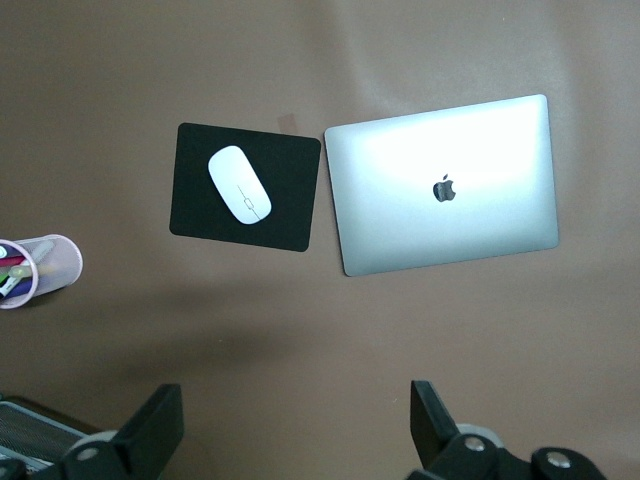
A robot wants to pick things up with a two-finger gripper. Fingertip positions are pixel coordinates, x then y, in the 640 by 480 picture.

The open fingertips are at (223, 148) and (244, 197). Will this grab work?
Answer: No

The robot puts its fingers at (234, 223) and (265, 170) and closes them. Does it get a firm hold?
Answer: Yes

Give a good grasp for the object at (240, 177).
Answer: [[218, 198], [264, 172]]

